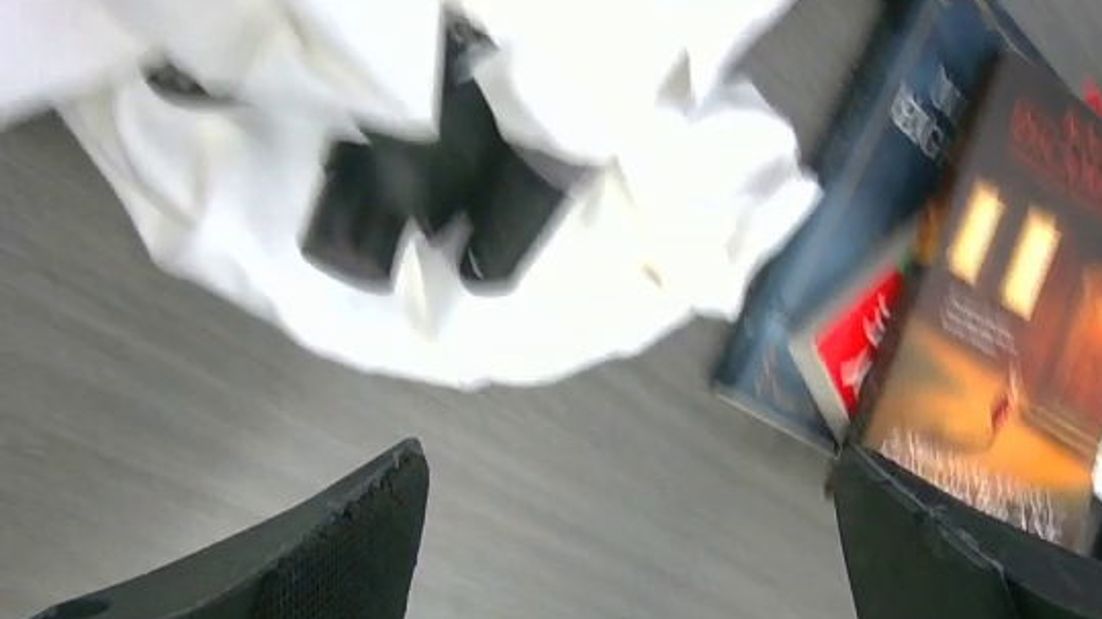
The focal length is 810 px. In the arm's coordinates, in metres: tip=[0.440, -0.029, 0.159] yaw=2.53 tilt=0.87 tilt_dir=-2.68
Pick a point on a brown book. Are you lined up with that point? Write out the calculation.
Brown book: pixel (1011, 352)
Going straight down, the gripper lands at: (445, 375)
Error right in the image ≈ 0.226 m
Error up in the image ≈ -0.002 m
Image right, in the arm's axes = (cos(yaw), sin(yaw)) = (cos(2.53), sin(2.53)) = (-0.819, 0.574)
Image up, in the arm's axes = (-sin(yaw), cos(yaw)) = (-0.574, -0.819)
Move = error right * image right + error up * image up = 0.226 * (-0.819, 0.574) + (-0.002) * (-0.574, -0.819) = (-0.184, 0.131) m
Goal = tip + move = (0.440, -0.029) + (-0.184, 0.131) = (0.256, 0.102) m
Length of the move = sqrt((-0.184)^2 + 0.131^2) = 0.226 m
Lined up (within 0.02 m)? 0.226 >= 0.02, so no
